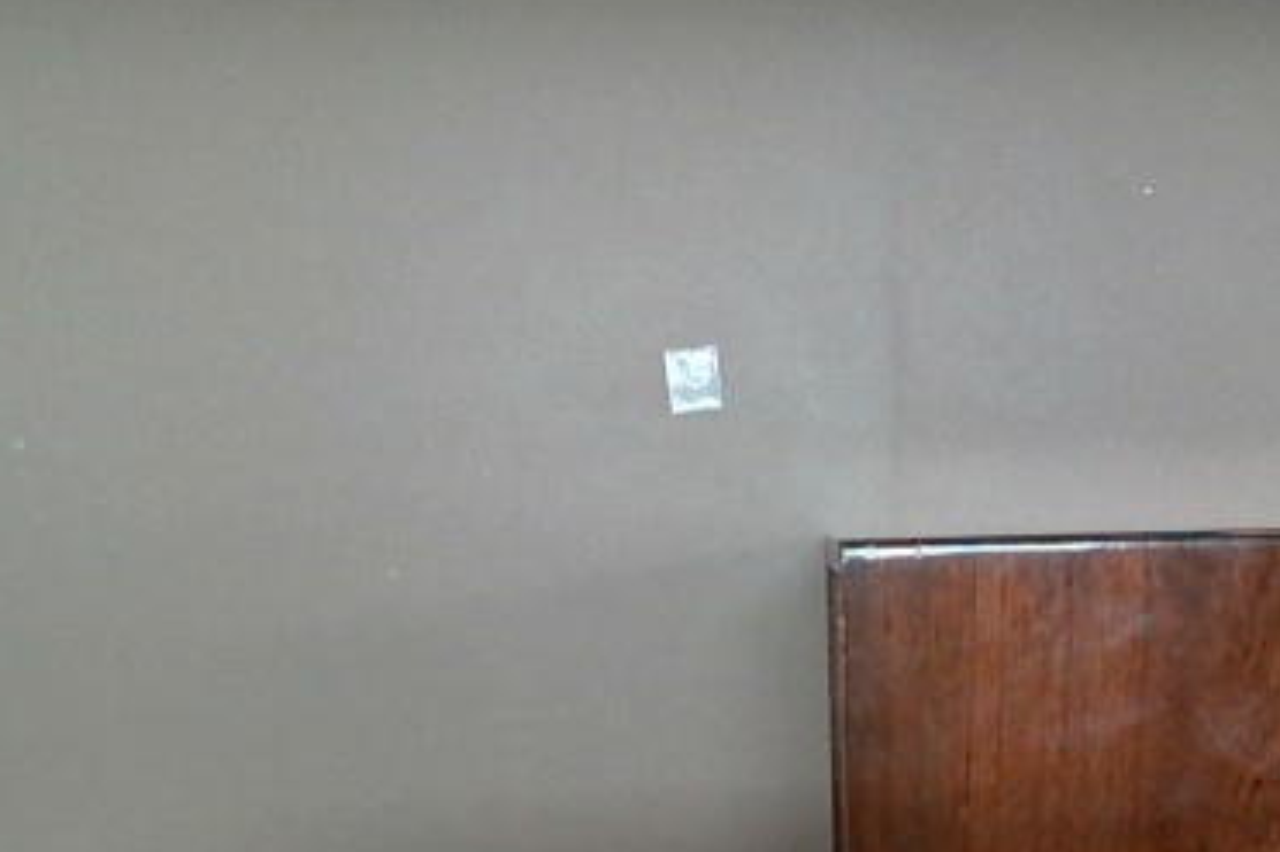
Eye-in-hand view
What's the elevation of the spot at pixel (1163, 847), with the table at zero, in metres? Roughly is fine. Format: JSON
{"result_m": 0.21}
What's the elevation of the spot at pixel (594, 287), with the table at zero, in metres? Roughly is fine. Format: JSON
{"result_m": 0.00}
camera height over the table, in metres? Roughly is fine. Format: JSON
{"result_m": 0.63}
